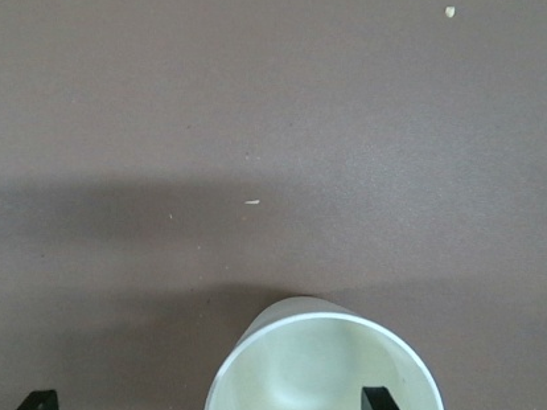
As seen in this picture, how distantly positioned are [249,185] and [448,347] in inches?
4.64

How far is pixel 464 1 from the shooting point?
0.237 metres

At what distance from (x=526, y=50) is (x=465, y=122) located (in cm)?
4.2

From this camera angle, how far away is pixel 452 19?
23.7 centimetres

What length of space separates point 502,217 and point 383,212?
5.4cm

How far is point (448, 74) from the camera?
237 millimetres

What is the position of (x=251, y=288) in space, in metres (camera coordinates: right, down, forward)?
(-0.010, 0.039, 0.236)

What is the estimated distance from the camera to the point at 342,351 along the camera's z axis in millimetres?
237

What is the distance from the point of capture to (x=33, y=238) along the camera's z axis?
234mm

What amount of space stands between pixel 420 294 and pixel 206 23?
6.24 inches

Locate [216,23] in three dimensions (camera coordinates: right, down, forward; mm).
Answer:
(-27, -84, 234)

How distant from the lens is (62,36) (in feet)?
0.763

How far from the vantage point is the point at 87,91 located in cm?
23.3

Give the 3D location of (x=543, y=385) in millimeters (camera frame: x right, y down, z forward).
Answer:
(124, 83, 240)

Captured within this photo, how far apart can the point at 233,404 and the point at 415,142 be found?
139 millimetres

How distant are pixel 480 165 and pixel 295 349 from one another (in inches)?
4.68

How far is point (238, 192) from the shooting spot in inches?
9.27

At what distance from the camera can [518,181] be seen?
0.781ft
